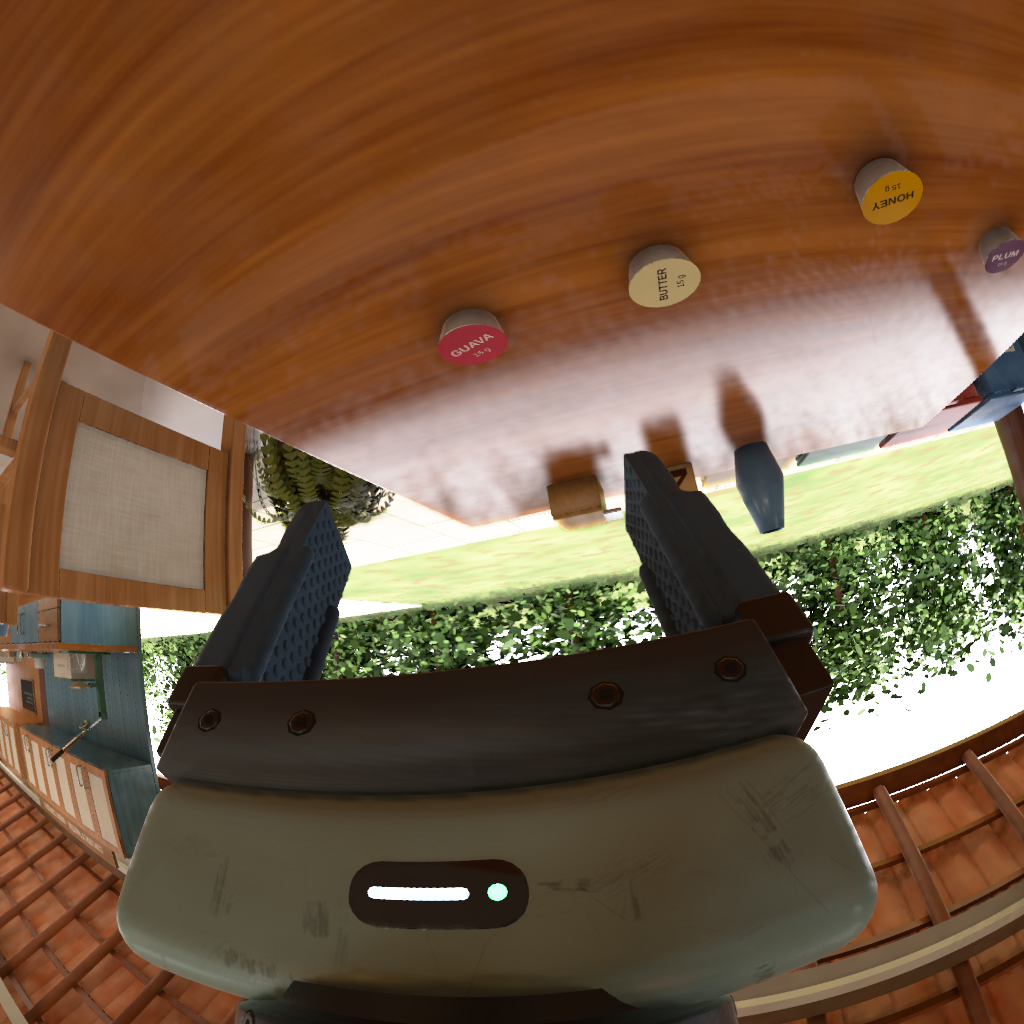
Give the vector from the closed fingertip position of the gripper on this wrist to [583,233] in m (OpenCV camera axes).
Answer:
(0.049, -0.151, 0.073)

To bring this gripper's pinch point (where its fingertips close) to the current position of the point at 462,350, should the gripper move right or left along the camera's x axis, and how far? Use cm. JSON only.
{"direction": "left", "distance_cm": 2.1}

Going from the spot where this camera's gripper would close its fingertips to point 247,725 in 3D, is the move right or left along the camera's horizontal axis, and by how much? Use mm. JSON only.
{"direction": "left", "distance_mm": 29}

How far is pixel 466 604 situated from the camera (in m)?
12.062

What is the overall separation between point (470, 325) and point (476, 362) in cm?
4.2

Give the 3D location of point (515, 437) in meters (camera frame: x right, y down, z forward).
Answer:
(0.004, -0.076, 0.485)

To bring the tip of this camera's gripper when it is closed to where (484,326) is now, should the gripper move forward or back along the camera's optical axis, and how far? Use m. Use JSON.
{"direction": "forward", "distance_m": 0.120}

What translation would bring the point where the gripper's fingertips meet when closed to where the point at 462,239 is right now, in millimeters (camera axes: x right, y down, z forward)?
(-15, -143, 68)

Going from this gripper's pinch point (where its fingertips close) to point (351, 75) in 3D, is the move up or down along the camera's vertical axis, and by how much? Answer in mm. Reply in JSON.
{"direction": "up", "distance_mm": 165}

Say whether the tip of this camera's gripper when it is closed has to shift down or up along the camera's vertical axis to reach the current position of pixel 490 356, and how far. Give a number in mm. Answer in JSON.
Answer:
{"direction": "up", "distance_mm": 104}

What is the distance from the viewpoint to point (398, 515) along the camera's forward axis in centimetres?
340.4

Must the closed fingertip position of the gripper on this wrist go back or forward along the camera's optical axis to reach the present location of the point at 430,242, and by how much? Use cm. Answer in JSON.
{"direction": "forward", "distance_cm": 6.6}

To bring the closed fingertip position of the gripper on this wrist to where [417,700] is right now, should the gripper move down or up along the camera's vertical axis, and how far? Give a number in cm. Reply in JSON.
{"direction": "down", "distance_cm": 2.6}

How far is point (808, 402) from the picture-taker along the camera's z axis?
1.563 feet

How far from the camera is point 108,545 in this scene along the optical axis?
47.7 cm

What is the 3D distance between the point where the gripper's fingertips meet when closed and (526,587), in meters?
9.858

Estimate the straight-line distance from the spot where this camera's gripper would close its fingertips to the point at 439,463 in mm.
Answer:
380

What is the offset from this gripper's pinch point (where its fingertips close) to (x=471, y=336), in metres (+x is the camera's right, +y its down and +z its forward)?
(-0.014, -0.109, 0.128)

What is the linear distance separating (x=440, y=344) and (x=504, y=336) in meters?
0.040

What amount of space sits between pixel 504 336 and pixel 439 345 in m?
0.041
